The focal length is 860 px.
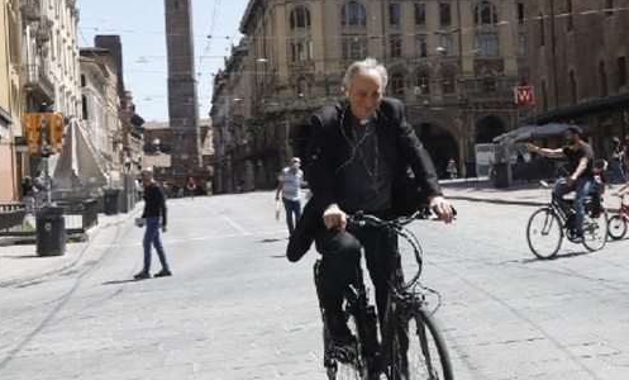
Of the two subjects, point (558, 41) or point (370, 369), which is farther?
point (558, 41)

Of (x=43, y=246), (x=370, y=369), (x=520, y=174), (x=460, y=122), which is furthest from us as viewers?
(x=460, y=122)

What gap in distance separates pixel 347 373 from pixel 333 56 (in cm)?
6297

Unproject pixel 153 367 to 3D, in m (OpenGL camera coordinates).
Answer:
(-1.11, -1.23, -5.98)

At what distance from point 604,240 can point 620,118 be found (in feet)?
95.9

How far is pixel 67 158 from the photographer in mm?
21479

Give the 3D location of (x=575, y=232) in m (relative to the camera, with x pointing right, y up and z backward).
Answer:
(3.48, -0.57, -11.50)

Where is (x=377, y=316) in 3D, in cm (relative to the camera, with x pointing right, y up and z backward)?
(31, -62, -423)

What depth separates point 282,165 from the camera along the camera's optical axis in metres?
68.0

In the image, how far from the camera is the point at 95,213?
24.4m

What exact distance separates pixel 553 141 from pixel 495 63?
84.3 feet

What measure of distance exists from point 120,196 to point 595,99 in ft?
76.2

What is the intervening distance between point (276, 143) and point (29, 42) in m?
28.0

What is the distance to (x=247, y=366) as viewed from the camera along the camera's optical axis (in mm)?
5808

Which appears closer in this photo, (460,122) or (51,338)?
(51,338)

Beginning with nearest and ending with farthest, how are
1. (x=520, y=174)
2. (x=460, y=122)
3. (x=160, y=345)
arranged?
1. (x=160, y=345)
2. (x=520, y=174)
3. (x=460, y=122)

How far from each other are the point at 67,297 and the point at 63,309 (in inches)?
50.2

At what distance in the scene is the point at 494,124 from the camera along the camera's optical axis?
67.5 metres

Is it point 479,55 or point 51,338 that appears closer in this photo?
point 51,338

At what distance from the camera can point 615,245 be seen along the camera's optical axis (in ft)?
41.1

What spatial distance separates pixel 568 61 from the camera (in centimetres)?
4538

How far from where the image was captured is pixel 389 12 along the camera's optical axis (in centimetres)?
6746

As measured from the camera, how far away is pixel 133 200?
43840 millimetres
